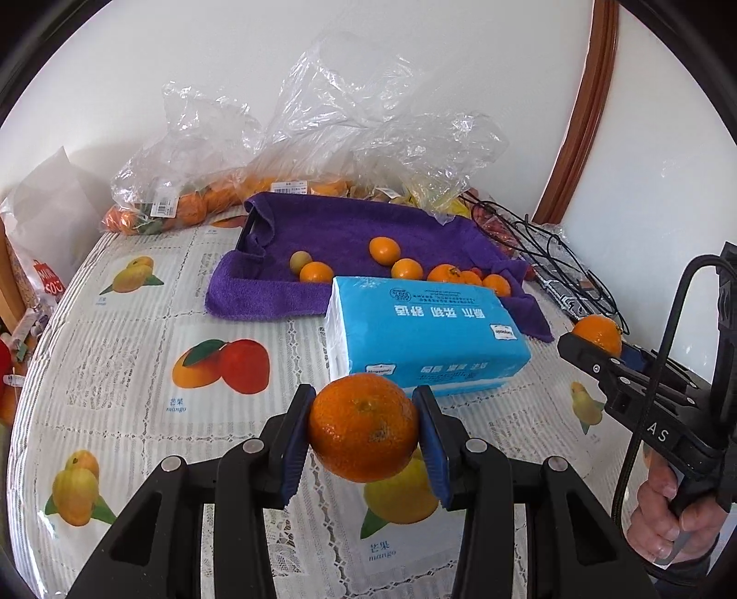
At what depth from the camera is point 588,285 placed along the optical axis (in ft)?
1.481

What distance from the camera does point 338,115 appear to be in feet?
0.717

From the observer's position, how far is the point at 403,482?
168mm

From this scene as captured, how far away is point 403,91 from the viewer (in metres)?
0.293

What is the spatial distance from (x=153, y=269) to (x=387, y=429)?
0.316m

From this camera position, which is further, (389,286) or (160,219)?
(160,219)

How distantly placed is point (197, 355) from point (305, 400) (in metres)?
0.153

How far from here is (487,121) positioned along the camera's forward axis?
0.253 m

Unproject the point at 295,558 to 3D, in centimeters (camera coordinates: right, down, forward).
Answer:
(-3.9, 13.9, 11.8)

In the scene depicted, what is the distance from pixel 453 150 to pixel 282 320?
271 mm

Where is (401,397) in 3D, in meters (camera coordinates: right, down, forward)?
(0.014, 0.028, 0.100)

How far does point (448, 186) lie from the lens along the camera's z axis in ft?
1.083

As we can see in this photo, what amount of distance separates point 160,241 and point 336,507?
0.363m

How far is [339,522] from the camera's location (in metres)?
0.140

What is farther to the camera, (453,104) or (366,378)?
(453,104)

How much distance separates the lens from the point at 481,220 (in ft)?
1.475

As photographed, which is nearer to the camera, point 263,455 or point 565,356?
point 263,455
